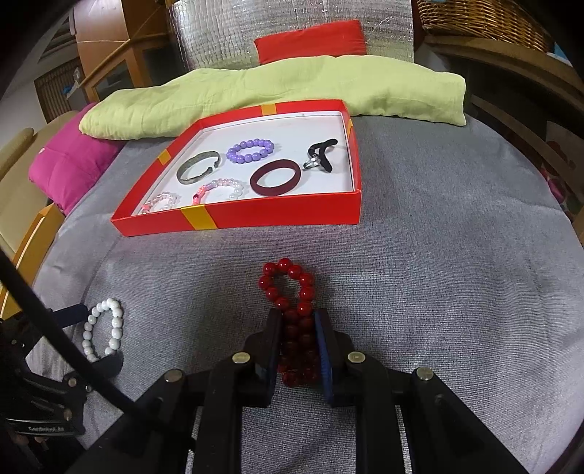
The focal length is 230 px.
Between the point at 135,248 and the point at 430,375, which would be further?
the point at 135,248

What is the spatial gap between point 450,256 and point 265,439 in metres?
0.168

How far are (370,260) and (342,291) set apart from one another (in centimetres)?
3.1

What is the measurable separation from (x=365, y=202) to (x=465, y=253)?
0.094 metres

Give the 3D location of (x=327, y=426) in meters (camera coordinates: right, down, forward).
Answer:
(0.016, 0.086, 0.089)

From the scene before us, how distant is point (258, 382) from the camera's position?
0.068m

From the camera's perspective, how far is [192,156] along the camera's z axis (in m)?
0.265

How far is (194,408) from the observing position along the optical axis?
0.060 meters

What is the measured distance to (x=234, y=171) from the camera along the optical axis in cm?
22.9

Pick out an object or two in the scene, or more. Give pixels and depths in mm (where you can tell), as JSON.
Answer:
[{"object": "red bead bracelet", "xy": [288, 287]}, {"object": "wicker basket", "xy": [481, 18]}, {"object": "red tray", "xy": [237, 218], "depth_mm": 170}]

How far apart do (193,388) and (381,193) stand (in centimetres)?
19.5

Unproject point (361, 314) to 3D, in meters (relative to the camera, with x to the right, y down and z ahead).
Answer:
(0.038, 0.033, 0.123)

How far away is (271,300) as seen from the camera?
13.4 centimetres

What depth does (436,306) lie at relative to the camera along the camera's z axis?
4.60 inches

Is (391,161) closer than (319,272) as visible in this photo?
No

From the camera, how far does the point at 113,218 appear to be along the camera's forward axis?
193 mm

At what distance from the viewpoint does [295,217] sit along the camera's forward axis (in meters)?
0.165

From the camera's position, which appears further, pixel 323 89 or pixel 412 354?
pixel 323 89
